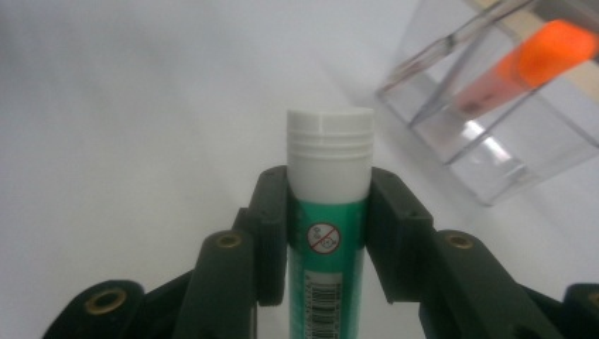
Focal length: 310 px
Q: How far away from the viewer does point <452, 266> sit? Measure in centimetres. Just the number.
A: 6.2
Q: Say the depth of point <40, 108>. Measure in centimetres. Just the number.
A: 21.6
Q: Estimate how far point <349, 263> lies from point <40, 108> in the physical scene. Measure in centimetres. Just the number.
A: 24.8
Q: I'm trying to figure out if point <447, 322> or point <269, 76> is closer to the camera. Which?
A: point <447, 322>
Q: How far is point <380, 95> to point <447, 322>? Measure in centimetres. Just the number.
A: 22.3
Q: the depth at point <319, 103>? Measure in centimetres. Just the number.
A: 24.7
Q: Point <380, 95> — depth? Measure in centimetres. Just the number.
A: 25.9
